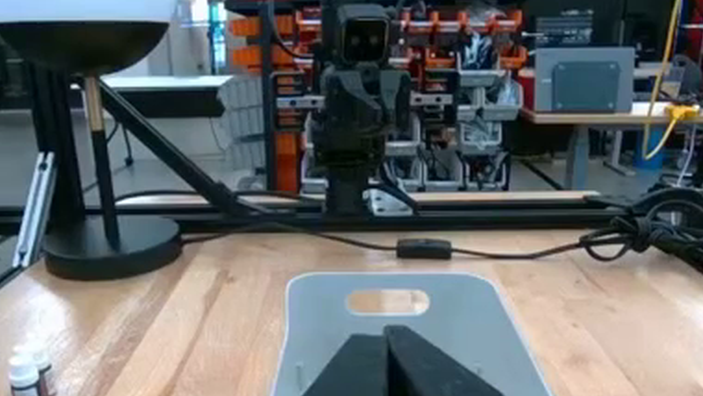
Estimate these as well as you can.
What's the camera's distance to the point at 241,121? About 276.1 cm
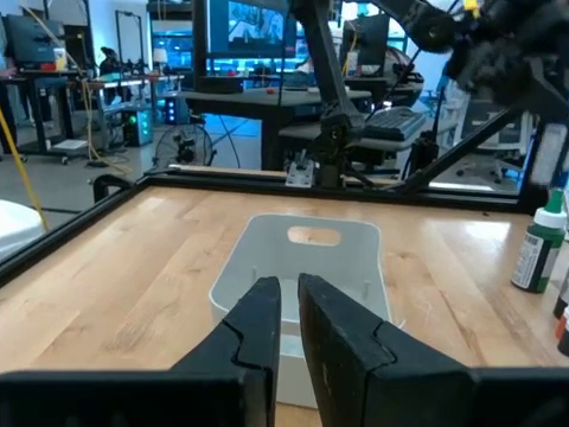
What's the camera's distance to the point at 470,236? About 61.4 cm
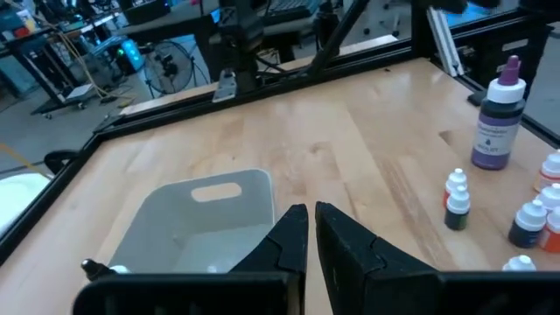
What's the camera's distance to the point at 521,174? About 29.5 cm
